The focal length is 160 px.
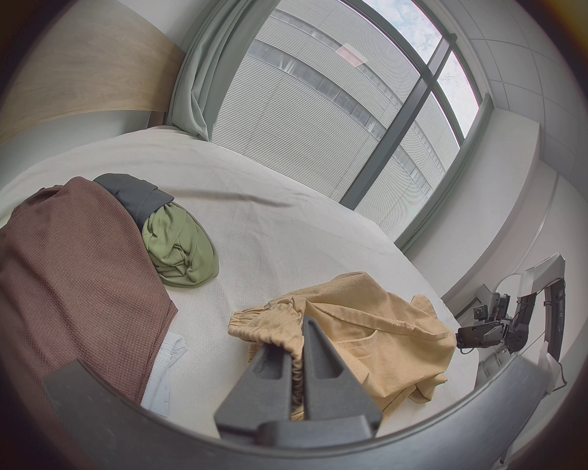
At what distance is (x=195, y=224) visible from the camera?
0.769ft

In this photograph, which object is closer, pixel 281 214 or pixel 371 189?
pixel 281 214

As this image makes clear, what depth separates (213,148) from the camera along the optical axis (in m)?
0.77

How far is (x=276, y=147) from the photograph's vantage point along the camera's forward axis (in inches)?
41.30

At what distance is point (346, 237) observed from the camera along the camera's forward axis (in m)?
0.65

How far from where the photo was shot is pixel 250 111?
0.85 metres

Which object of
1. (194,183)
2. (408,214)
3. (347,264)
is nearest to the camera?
(194,183)

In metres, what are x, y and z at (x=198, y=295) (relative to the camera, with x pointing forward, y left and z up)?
(0.179, 0.123, -0.077)

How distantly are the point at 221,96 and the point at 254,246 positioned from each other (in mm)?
993

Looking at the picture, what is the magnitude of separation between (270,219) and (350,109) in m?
1.21

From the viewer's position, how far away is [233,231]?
310 millimetres

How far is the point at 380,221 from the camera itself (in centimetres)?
162.7

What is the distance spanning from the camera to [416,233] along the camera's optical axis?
165.2cm

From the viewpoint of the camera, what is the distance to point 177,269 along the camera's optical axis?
0.17 metres

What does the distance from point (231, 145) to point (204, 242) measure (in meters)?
1.01

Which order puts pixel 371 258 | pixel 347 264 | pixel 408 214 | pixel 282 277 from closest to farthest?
pixel 282 277 → pixel 347 264 → pixel 371 258 → pixel 408 214

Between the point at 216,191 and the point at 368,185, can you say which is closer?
the point at 216,191

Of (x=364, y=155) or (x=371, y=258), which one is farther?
(x=364, y=155)

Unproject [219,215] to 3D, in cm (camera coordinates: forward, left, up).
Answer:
(32.4, 16.1, 4.3)

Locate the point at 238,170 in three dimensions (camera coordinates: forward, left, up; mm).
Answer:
(633, 238, 279)

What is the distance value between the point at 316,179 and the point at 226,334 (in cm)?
130.2

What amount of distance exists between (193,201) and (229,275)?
0.653ft

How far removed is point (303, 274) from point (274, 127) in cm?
105.8
